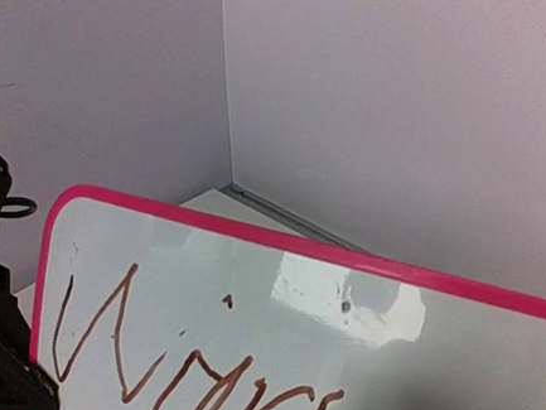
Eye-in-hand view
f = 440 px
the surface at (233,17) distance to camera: 60.5 cm
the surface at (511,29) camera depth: 34.3 cm
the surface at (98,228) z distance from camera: 17.4 cm
